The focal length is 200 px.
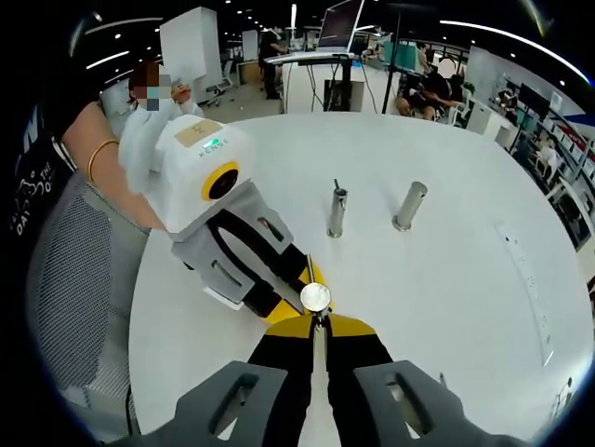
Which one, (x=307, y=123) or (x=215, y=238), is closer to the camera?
(x=215, y=238)

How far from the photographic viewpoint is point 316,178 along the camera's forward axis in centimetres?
29.2

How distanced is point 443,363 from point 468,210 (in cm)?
24.8

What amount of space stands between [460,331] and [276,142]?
1.399 ft

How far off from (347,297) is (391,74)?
6.059 feet

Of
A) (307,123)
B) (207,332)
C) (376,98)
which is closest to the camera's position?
(207,332)

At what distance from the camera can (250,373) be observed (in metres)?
0.050

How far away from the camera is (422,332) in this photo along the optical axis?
152 millimetres

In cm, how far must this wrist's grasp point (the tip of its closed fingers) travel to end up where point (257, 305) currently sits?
4.2

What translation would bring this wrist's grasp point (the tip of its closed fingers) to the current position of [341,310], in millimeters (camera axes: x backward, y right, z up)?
(-47, 26, -17)

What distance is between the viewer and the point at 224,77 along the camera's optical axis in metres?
2.906

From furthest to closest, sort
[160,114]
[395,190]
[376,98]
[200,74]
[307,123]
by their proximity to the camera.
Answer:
[200,74]
[376,98]
[307,123]
[395,190]
[160,114]

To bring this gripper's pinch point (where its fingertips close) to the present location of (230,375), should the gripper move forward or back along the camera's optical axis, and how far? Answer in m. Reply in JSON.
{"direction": "back", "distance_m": 0.078}

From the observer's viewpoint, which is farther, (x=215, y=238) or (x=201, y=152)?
(x=215, y=238)

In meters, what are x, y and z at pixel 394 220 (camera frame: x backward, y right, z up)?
(-0.240, 0.110, 0.009)

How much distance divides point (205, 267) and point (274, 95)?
12.344ft

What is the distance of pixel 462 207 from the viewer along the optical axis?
26.0 cm

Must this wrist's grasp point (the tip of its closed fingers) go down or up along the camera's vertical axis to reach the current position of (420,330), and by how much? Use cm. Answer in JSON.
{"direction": "down", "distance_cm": 4.1}

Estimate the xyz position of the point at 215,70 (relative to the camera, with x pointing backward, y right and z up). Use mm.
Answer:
(-2601, -1852, 3069)

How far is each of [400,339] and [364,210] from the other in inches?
6.39

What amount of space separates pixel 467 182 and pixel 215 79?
433.7 cm

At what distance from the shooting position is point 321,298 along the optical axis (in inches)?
4.77

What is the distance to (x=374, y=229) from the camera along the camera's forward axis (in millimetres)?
232

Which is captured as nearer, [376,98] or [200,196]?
[200,196]

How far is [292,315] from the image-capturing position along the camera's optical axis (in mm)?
136

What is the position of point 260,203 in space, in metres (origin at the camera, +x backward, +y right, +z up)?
(-0.158, -0.040, 0.019)

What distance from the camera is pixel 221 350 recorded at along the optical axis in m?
0.144
